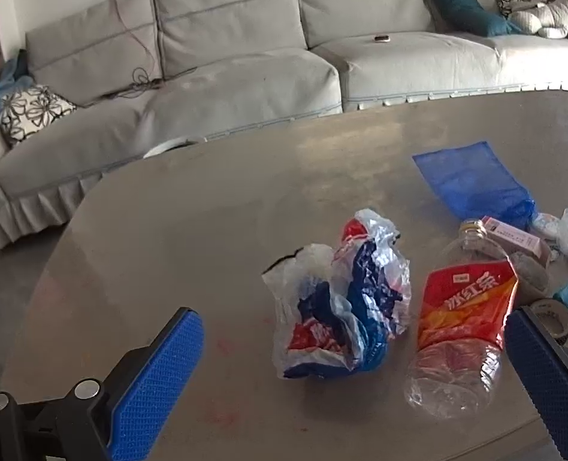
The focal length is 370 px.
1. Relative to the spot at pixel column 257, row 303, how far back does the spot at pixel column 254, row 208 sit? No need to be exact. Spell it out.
one hundred forty-seven millimetres
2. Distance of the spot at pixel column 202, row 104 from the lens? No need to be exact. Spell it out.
one thousand two hundred sixty-six millimetres
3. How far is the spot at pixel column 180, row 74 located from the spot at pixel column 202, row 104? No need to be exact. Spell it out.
five hundred forty millimetres
